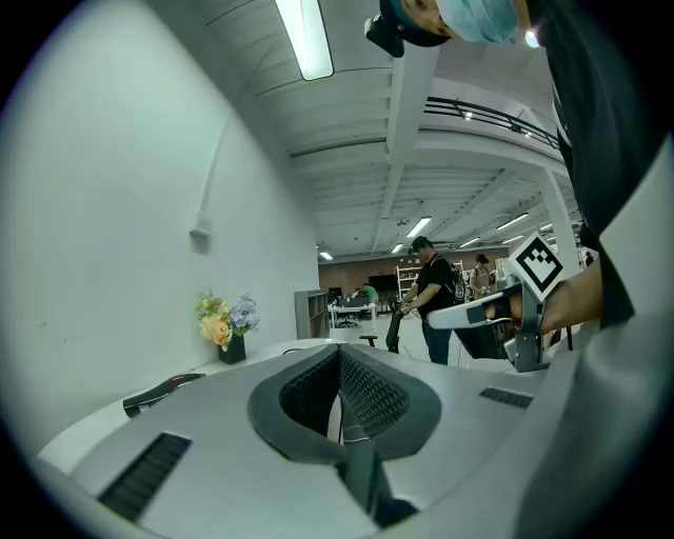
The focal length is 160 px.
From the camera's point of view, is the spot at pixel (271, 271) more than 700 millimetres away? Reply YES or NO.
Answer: YES
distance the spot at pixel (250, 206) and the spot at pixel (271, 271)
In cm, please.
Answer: about 48.6 centimetres
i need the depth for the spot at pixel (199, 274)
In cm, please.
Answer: about 54.9 centimetres
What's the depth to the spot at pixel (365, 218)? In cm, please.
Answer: about 363.3 centimetres
